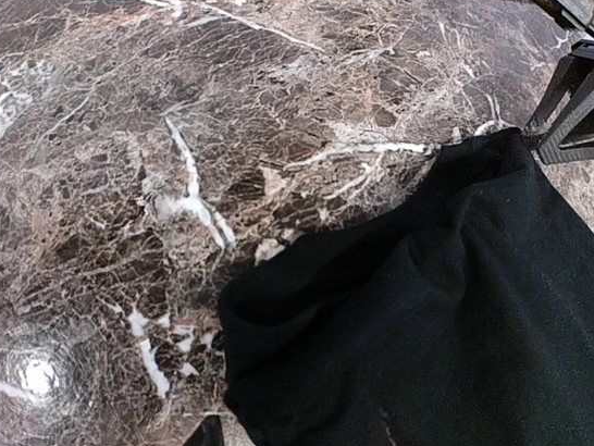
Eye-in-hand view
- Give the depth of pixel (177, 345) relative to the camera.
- 147 millimeters.
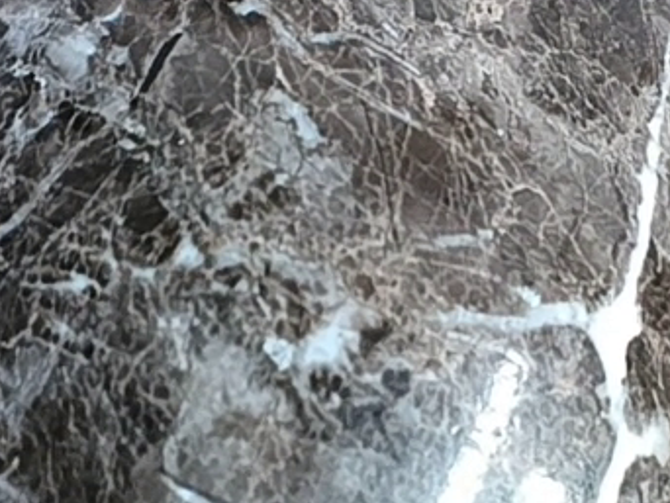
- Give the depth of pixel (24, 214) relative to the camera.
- 116 millimeters.
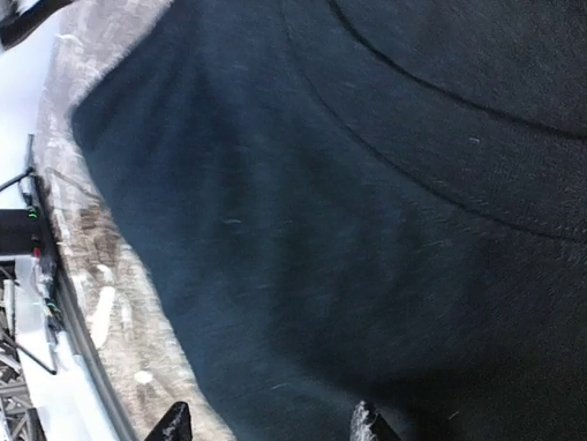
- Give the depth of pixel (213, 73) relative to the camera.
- 157 millimeters.
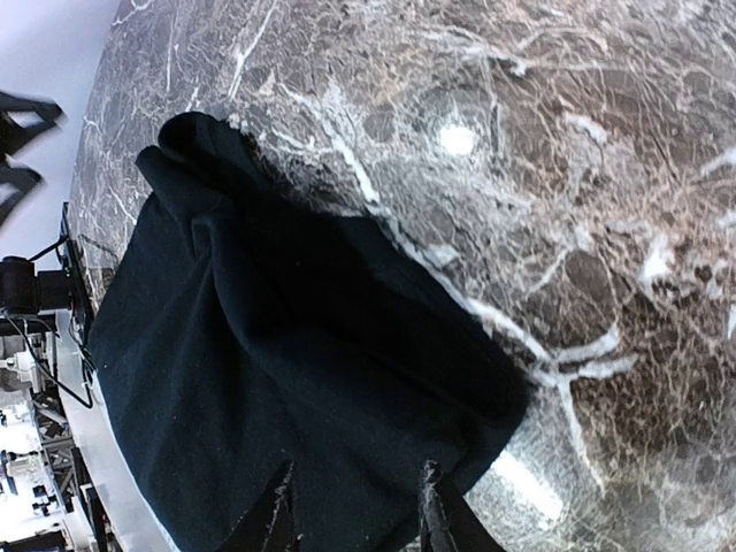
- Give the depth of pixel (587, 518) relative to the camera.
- 104 millimeters.
